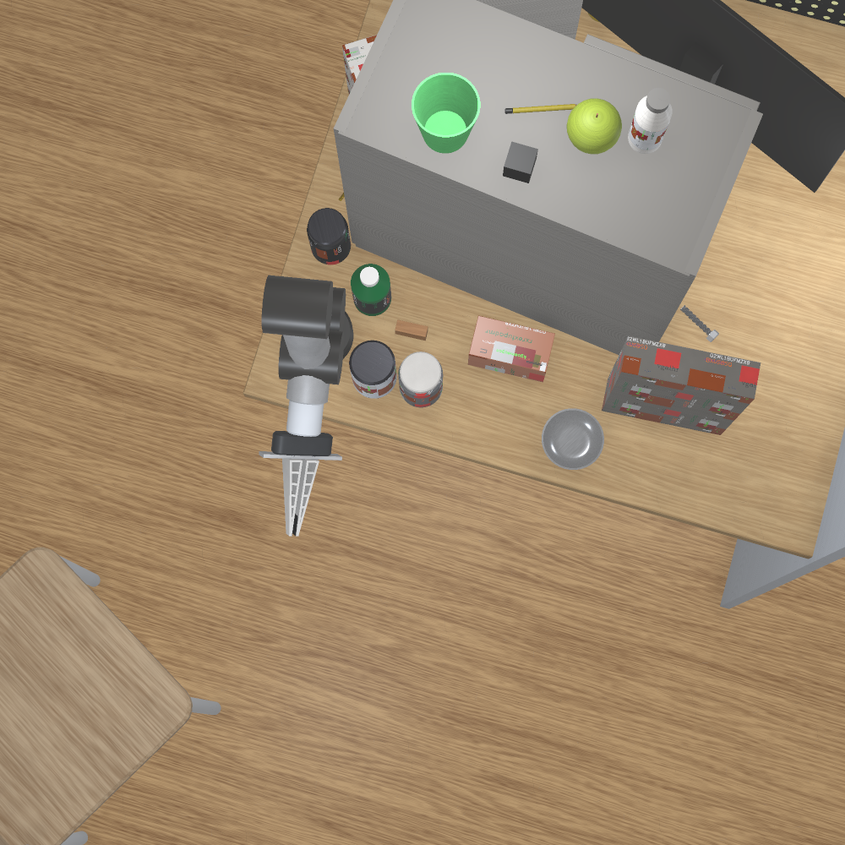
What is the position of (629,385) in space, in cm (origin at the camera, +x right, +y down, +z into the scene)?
(31.6, -5.6, 247.1)

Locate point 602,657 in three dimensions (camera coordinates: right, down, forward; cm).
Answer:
(38.3, 50.0, 345.0)

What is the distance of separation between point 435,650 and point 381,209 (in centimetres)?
126.8

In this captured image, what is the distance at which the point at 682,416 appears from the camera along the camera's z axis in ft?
8.52

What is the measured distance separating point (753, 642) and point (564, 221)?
5.052 ft

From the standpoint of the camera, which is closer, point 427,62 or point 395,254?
point 427,62

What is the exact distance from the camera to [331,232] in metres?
2.63

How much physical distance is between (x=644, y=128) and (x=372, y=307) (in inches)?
26.48

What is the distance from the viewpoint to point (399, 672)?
11.309 feet

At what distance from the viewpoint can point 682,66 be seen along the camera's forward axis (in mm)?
2549

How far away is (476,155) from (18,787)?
1501 mm

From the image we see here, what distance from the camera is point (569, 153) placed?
2.22 metres

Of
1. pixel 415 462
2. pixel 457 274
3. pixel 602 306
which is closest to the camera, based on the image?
pixel 602 306

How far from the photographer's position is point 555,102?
2238mm

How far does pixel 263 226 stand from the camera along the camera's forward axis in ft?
11.94

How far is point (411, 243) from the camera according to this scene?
8.495ft

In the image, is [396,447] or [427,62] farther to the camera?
[396,447]

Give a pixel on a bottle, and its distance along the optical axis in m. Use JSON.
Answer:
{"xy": [650, 122], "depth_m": 2.121}

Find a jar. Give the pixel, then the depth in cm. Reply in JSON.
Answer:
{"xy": [329, 236], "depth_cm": 262.7}
